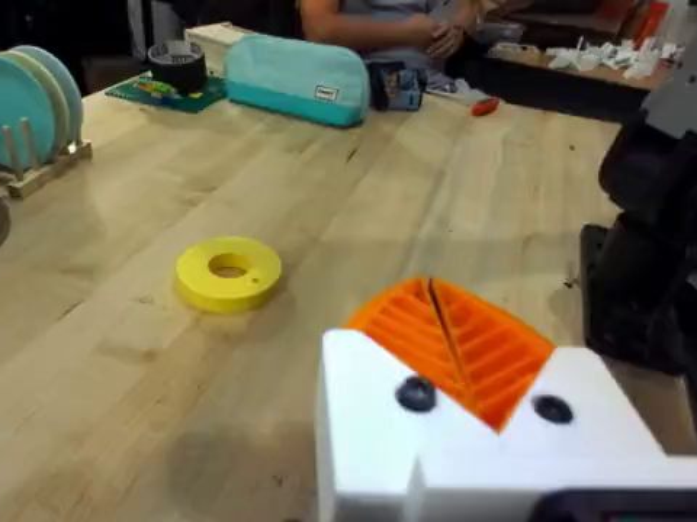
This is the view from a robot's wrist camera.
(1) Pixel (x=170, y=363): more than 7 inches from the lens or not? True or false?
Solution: true
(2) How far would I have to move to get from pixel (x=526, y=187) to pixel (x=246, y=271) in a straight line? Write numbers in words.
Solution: fifteen inches
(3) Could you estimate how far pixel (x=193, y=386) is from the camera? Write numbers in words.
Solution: fourteen inches
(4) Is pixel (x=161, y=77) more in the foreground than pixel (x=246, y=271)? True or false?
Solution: false
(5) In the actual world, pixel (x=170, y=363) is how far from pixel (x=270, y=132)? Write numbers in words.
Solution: seventeen inches
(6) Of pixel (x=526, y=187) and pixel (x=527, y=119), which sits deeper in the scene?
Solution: pixel (x=527, y=119)
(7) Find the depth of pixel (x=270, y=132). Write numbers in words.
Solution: twenty-nine inches
